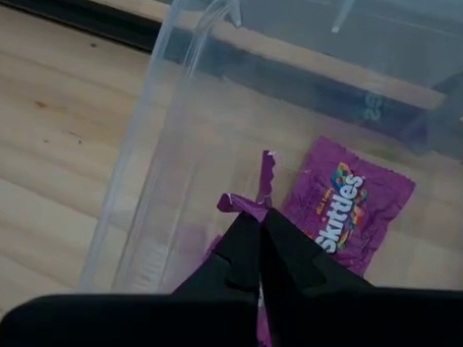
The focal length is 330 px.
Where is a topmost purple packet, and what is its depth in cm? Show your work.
Pixel: (349, 195)
Edges: (299, 176), (386, 228)
Apparent size = √((386 - 299)² + (228 - 176)²) = 101 px
Physical size ≈ 6.7 cm
Distance = focal length · physical size / apparent size = 330 · 6.7 / 101 = 21.9 cm
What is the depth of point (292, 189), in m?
0.233
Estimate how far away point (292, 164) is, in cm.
23.9
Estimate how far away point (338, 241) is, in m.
0.222
